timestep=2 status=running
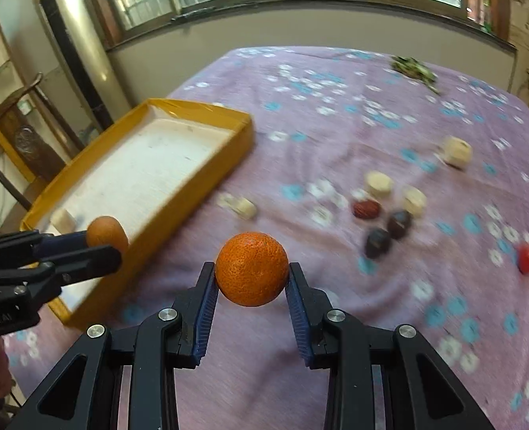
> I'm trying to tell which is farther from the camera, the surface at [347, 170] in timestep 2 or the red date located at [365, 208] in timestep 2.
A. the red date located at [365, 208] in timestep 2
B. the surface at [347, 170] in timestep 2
B
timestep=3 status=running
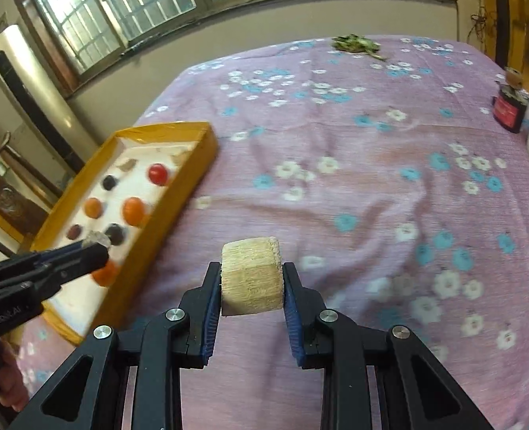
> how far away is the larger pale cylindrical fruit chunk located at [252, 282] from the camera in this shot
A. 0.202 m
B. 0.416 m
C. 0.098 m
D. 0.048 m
C
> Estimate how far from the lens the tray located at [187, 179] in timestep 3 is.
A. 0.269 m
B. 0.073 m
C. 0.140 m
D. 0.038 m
A
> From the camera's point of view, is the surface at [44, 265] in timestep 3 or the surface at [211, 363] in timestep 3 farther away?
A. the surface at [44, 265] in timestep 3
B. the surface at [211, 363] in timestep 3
B
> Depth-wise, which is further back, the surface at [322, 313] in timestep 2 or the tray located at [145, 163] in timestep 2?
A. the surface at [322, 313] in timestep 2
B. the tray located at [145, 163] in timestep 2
B
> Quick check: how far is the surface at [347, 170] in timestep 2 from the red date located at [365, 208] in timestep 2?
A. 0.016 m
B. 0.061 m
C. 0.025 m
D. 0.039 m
B
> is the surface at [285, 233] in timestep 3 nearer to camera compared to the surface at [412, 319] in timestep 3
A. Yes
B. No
B
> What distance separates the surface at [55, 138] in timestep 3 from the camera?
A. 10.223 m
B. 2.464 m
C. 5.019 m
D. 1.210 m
D
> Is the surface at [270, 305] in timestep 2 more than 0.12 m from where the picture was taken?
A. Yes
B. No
A
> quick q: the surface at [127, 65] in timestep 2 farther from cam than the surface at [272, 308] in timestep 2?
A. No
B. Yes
B
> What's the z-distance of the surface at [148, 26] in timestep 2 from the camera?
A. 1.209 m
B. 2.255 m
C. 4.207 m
A
